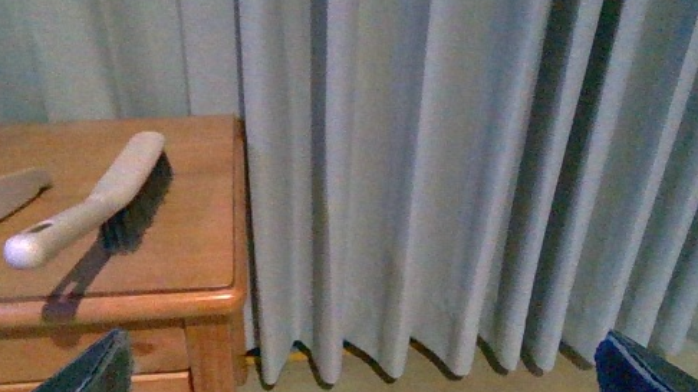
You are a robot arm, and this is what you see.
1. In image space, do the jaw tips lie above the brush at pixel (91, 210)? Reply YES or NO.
NO.
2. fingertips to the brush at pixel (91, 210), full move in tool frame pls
17.8 centimeters to the left, then 13.9 centimeters down, then 30.4 centimeters forward.
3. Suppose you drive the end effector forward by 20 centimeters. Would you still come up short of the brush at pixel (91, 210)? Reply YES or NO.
YES
